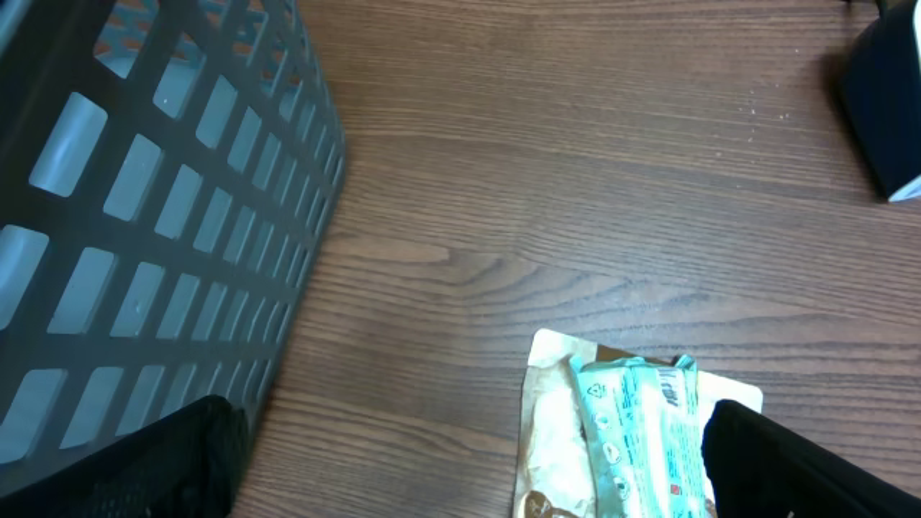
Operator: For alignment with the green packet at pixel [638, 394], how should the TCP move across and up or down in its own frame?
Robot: right: 10.8 cm, down: 12.7 cm
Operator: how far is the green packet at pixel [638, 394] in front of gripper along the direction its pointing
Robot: 14.9 cm
